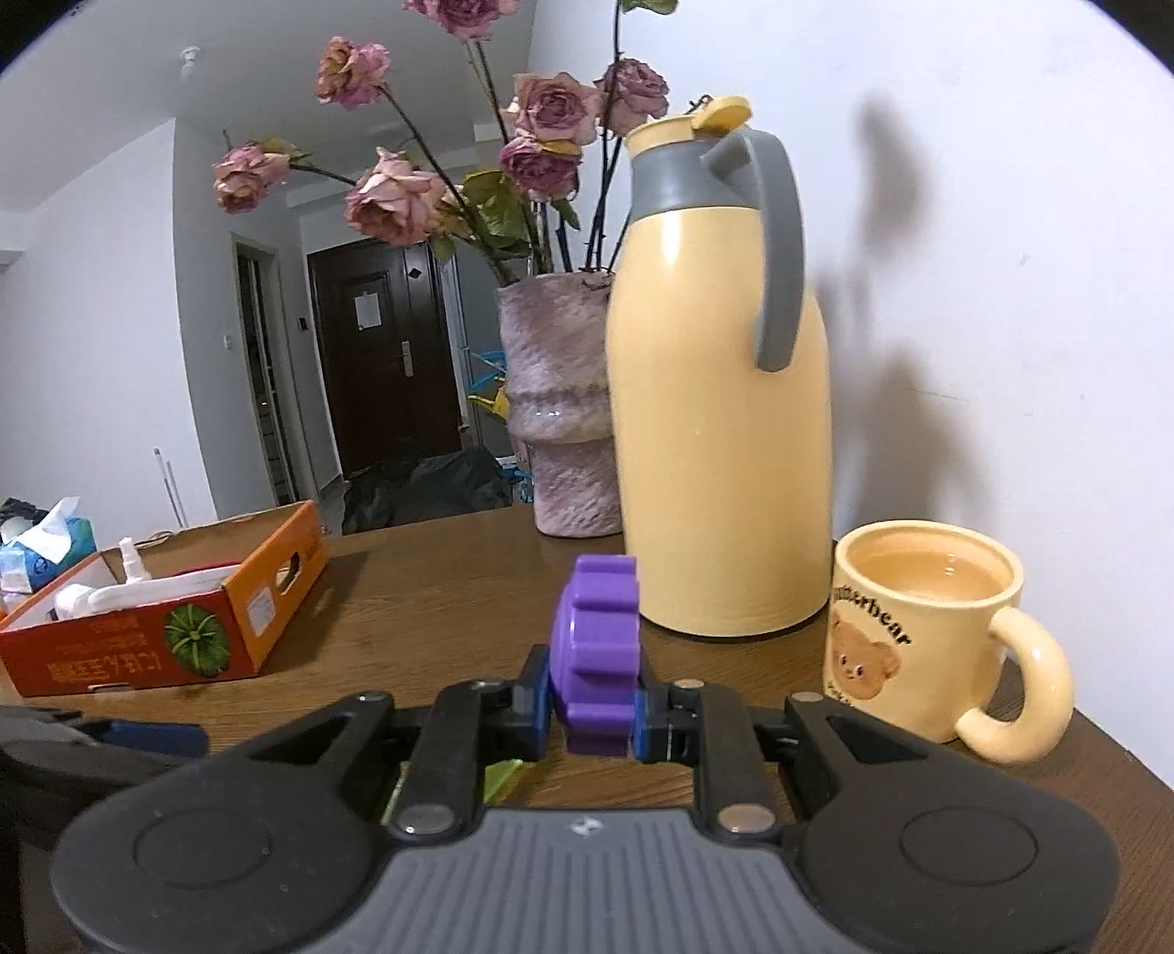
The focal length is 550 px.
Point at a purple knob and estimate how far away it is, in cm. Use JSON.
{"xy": [596, 624], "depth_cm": 11.2}
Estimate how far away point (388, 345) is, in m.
4.279
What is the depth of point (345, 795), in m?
0.061
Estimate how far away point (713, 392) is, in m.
0.270
